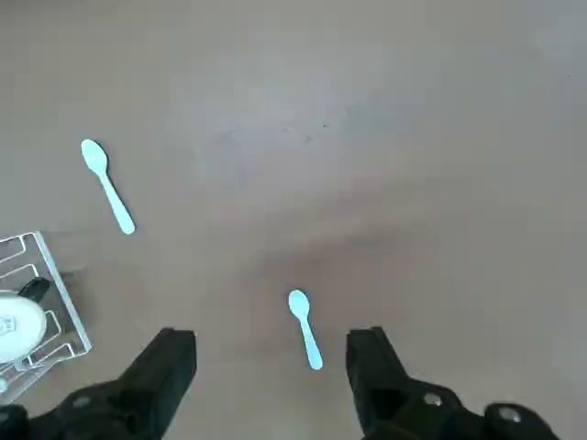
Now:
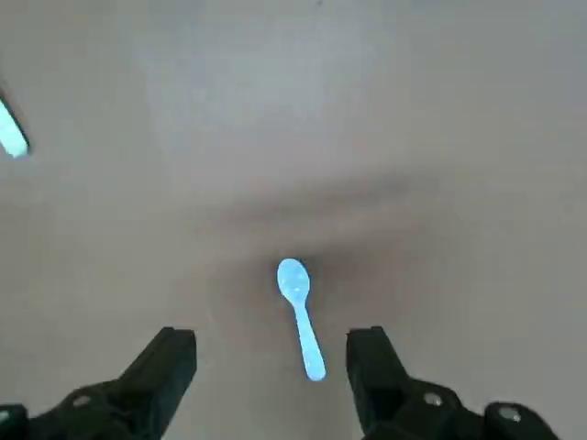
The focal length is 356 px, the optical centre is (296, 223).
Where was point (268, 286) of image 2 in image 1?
[283, 307]
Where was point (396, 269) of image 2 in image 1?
[364, 294]
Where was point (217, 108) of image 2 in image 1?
[249, 200]
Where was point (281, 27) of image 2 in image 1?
[285, 153]
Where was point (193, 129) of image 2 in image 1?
[234, 213]
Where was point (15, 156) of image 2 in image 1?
[127, 234]
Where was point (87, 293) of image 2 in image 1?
[167, 316]
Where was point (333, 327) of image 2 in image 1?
[326, 333]
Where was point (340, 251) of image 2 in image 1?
[328, 283]
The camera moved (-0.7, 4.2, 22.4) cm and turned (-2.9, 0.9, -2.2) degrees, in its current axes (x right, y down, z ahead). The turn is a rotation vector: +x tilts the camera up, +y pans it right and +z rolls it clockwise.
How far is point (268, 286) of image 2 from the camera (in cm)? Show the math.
In image 1: (283, 307)
Lens distortion: small
Corrected for the turn = (283, 307) rotated by (2.9, -0.9, 2.2) degrees = (275, 288)
Parallax in x = 275 - 268 = 7 px, too small to triangulate
Depth ≈ 38.7 cm
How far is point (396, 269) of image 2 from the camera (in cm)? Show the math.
In image 1: (364, 294)
Lens distortion: small
Corrected for the turn = (364, 294) rotated by (2.9, -0.9, 2.2) degrees = (355, 278)
Parallax in x = 355 - 396 = -41 px
Pixels from centre = 355 - 296 = 59 px
Depth = (focal length × move right - pixels from centre × move ahead) / parallax = (356 × (-0.7) - 59 × 22.4) / (-41) = (-249.2 - 1321.6) / (-41) = -1570.8 / (-41) = 38.3 cm
